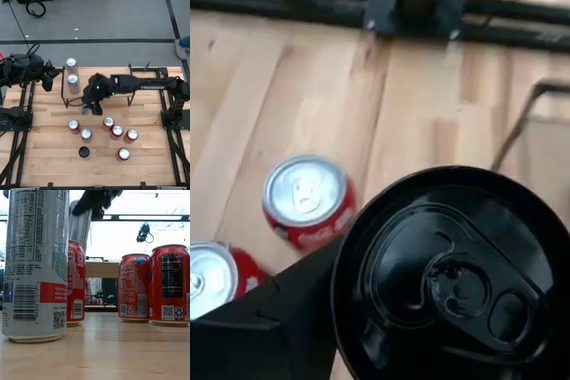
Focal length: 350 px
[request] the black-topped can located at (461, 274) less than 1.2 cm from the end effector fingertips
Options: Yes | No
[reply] No
